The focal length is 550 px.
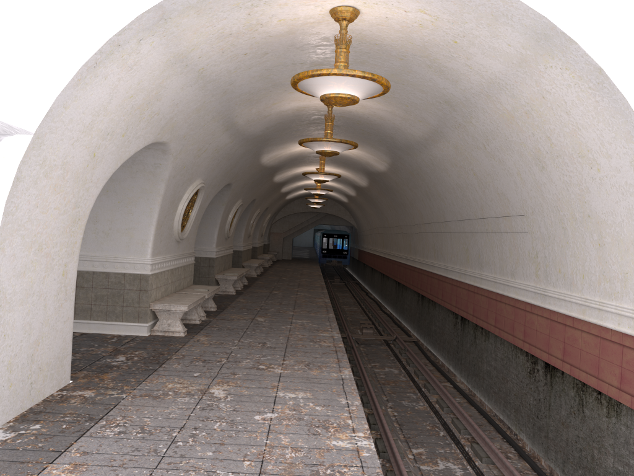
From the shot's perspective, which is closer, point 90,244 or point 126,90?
point 126,90

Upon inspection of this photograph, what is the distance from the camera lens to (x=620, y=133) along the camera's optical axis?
472 cm

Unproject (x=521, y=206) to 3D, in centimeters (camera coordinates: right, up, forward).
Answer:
(279, 44, 751)

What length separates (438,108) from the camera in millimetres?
7737

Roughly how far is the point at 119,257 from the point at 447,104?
546 centimetres

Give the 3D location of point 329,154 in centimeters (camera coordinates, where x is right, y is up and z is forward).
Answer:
(20, 138, 909)

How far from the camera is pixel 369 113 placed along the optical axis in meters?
9.73

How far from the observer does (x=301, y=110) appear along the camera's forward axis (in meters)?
9.81

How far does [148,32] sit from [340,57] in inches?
73.1

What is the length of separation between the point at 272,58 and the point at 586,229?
13.5ft

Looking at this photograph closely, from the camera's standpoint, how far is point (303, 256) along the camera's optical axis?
134 feet

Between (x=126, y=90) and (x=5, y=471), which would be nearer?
(x=5, y=471)

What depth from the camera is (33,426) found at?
15.3 ft

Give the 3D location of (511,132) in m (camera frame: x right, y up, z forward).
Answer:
(2.34, 1.27, 6.59)

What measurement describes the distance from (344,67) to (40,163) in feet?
9.66

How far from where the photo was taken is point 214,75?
649cm

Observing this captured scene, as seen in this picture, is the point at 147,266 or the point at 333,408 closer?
the point at 333,408

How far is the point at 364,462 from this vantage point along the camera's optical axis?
4282mm

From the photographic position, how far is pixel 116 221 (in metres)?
8.63

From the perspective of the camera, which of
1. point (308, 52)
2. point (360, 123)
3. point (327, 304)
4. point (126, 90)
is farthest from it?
point (327, 304)

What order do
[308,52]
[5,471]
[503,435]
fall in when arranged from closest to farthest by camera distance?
[5,471]
[308,52]
[503,435]

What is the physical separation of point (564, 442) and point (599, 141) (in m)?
3.68

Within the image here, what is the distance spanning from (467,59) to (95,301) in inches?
256
